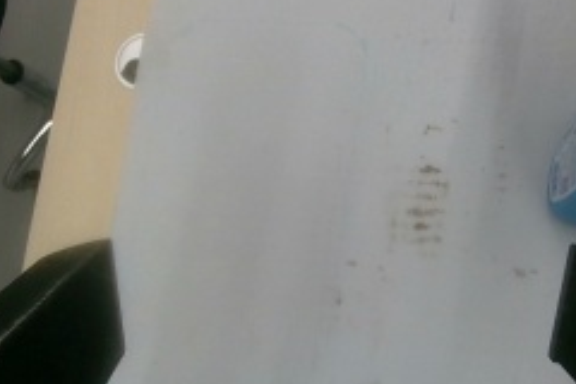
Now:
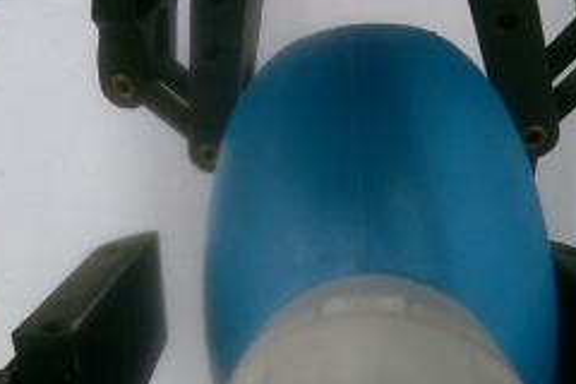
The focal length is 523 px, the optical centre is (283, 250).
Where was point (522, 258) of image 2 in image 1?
moved
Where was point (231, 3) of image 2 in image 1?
moved
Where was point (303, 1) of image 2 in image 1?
[478, 58]
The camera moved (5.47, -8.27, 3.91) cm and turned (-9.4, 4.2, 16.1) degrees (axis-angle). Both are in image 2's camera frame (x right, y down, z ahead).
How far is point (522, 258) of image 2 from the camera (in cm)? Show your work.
Match in image 1: it moved, so can't triangulate
Estimated depth ≈ 5.7 cm
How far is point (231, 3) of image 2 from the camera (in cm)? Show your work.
Match in image 1: it moved, so can't triangulate
Estimated depth ≈ 7.6 cm
